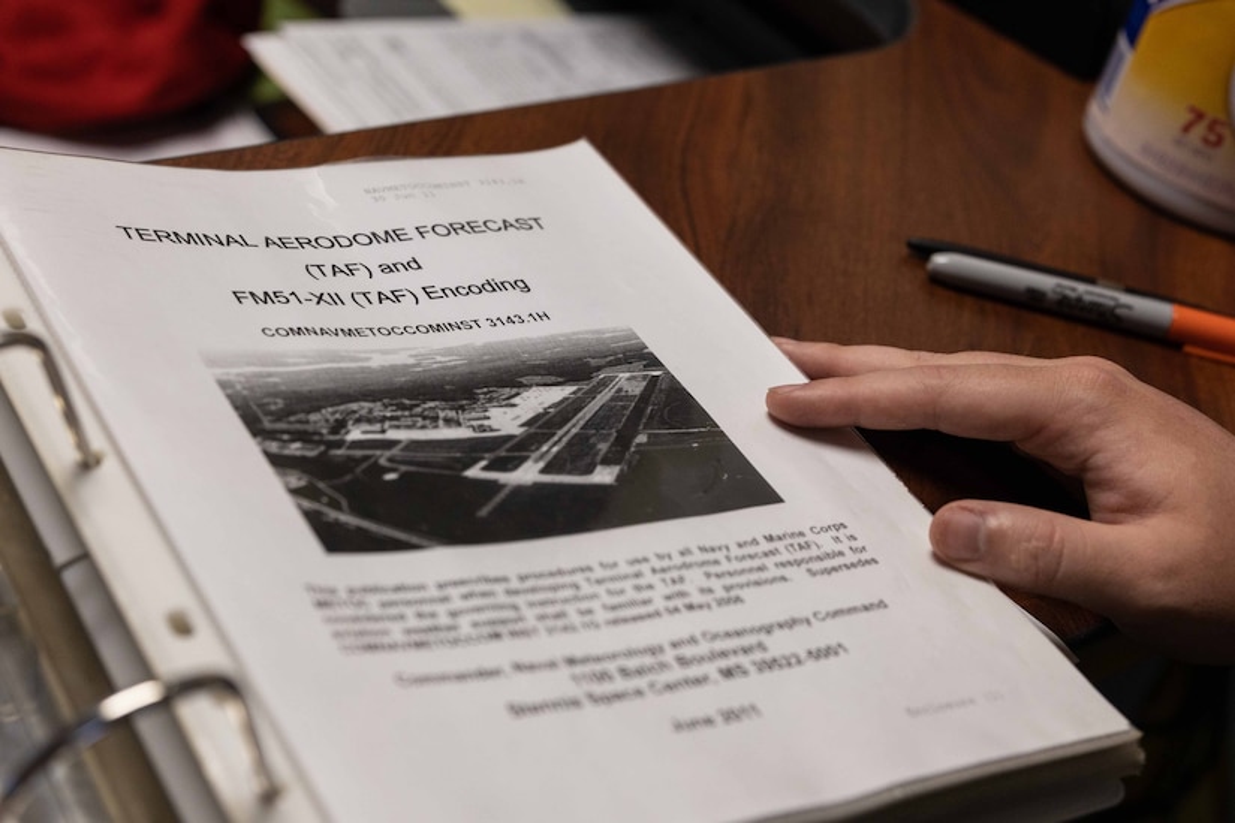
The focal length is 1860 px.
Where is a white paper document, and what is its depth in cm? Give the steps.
Pixel: (461, 65)
Edge pixels: (259, 65), (690, 56)
Apparent size = √((690 - 259)² + (65 - 56)²) = 431 px
True size ≈ 19.9 cm
Distance from the camera = focal length × true size / apparent size = 1860 × 19.9 / 431 = 85.9 cm
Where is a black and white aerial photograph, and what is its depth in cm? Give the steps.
Pixel: (484, 442)
Edge pixels: (241, 419), (762, 478)
Apparent size = √((762 - 241)² + (478 - 419)²) = 524 px
True size ≈ 14.5 cm
Distance from the camera = focal length × true size / apparent size = 1860 × 14.5 / 524 = 51.5 cm
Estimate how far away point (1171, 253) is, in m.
0.71
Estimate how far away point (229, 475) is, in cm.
47.2
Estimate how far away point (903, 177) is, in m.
0.73
